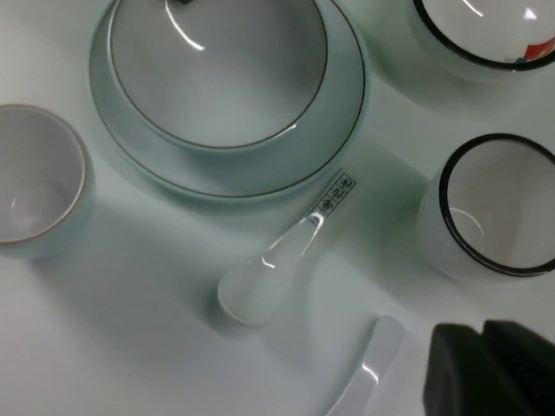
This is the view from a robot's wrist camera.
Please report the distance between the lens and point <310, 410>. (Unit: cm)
33.8 cm

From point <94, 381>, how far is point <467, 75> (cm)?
29.9 cm

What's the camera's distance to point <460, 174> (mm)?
334 mm

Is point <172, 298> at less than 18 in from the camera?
yes

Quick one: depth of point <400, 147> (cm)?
40.3 cm

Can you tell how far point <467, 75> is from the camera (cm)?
38.4 cm

